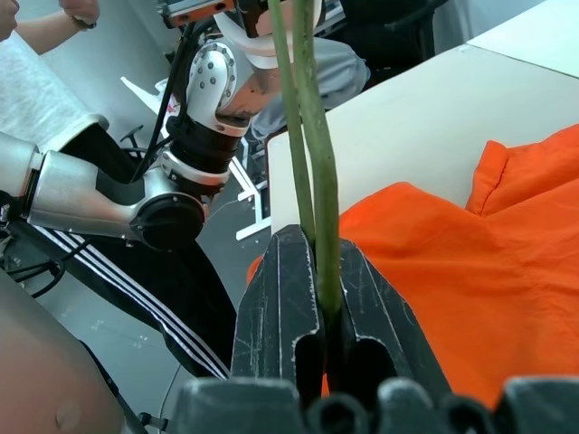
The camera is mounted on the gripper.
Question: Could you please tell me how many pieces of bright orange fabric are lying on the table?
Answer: There is one piece of bright orange fabric on the table.

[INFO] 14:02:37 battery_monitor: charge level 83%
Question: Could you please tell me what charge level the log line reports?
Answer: 83%

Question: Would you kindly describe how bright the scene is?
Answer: Brightly lit

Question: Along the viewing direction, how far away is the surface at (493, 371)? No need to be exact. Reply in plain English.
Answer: It's 21 centimeters away.

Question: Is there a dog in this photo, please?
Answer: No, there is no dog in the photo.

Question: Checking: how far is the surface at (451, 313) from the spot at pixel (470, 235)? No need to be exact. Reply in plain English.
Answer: ~7 centimeters

